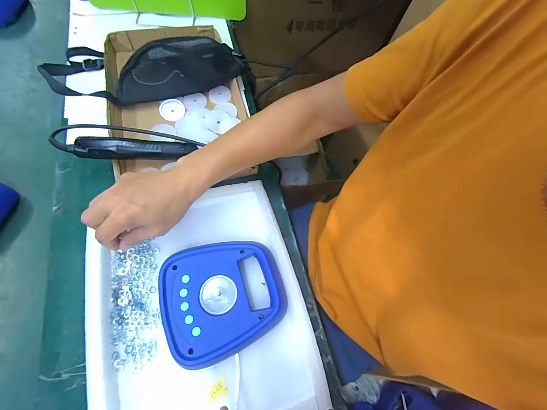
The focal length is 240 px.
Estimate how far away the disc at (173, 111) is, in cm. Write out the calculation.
Opposite edges: (158, 110), (185, 110)
Actual size ~ 5.9 cm
Size in pixels = 185 - 158 = 27 px
Depth = focal length * actual size / size in pixels = 240 * 5.9 / 27 = 52.4 cm
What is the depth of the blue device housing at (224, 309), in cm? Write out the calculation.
Opposite edges: (213, 243), (213, 365)
Actual size ~ 17.8 cm
Size in pixels = 365 - 243 = 122 px
Depth = focal length * actual size / size in pixels = 240 * 17.8 / 122 = 35.0 cm
